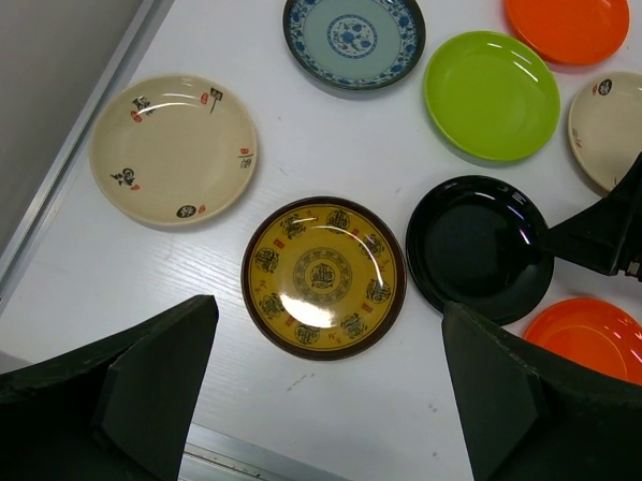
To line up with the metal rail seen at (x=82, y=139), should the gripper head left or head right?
Left.
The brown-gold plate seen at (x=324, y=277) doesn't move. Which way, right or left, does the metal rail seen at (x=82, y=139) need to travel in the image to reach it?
Right.
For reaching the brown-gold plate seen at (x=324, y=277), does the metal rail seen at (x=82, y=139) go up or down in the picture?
Down.
